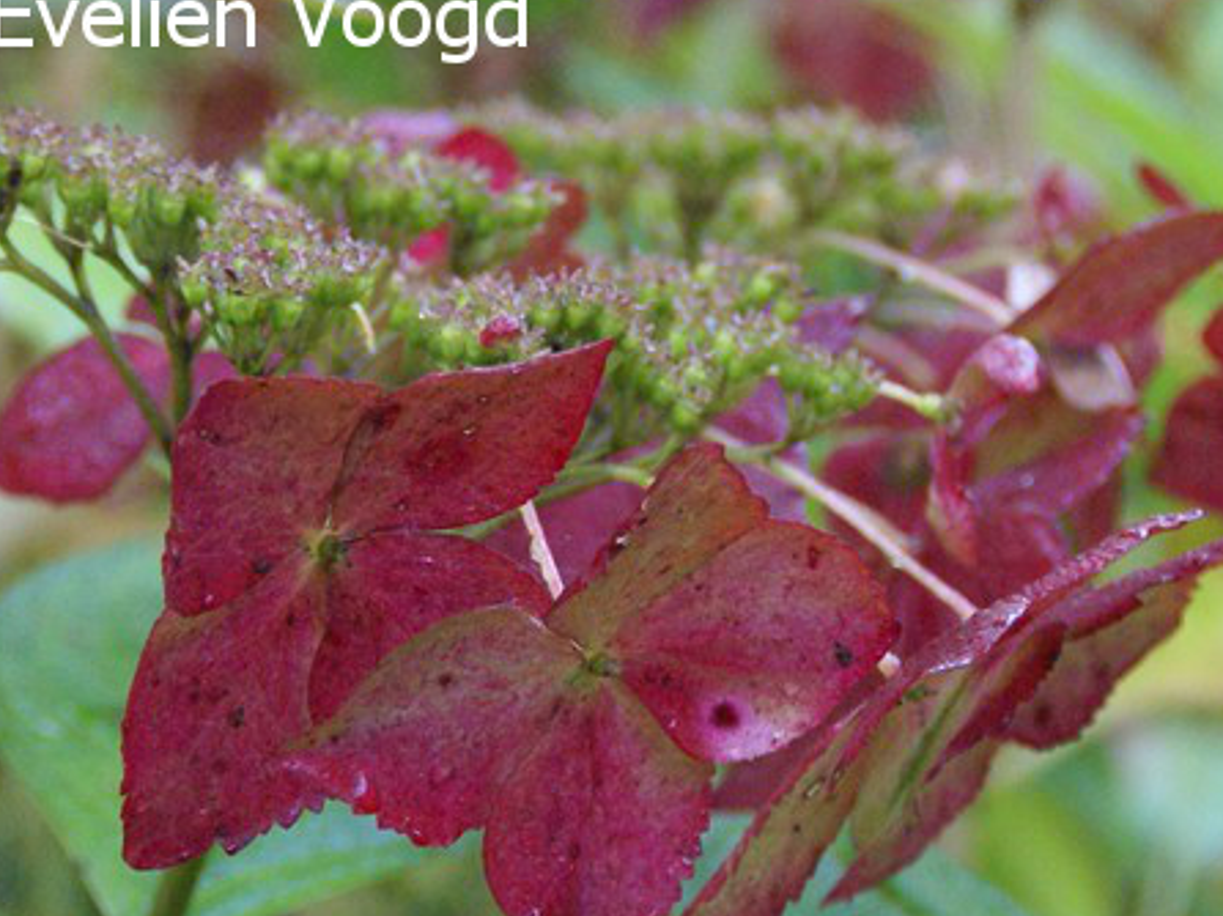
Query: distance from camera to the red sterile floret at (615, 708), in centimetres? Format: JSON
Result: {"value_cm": 23.7}
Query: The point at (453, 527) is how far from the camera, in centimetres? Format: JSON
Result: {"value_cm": 23.3}
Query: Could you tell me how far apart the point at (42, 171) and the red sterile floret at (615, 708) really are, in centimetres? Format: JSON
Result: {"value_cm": 5.7}
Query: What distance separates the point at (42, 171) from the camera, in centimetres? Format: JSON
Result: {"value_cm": 23.8}
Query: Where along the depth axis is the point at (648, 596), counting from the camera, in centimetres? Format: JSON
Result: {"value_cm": 23.2}
